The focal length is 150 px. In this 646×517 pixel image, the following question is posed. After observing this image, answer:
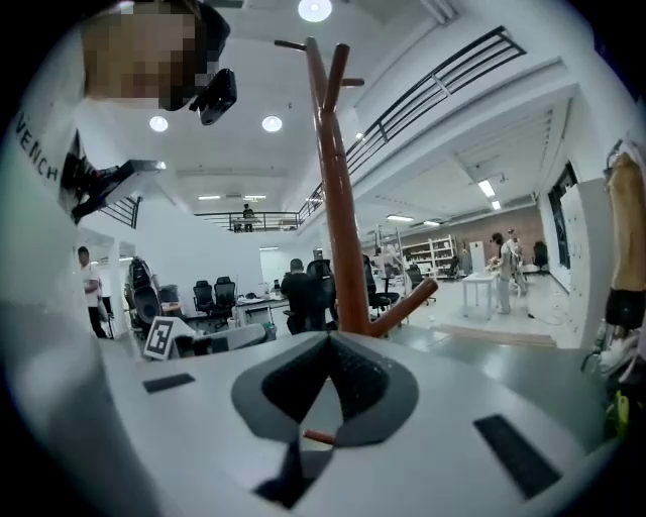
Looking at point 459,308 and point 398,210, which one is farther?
point 398,210

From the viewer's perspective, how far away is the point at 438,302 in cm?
348.9

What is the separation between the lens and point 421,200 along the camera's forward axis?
3.740 metres

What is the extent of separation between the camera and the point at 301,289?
171.5cm

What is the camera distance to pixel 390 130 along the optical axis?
7.174 ft

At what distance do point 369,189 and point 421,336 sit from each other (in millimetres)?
2542

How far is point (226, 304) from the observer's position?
10.538ft

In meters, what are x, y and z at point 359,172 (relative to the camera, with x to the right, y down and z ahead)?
(0.619, -1.639, 2.692)

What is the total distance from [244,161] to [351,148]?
15.306ft

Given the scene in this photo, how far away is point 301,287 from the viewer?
171.9 centimetres

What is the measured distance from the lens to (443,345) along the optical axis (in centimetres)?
142.3

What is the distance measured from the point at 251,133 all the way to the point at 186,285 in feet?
16.708

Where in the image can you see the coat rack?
(338, 201)

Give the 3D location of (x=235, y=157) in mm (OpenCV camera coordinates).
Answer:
(-3572, -3888, 4772)

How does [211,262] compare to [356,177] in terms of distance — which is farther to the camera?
[211,262]

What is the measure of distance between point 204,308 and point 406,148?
17.410 feet

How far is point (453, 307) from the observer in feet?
9.651

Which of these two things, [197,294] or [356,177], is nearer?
[356,177]
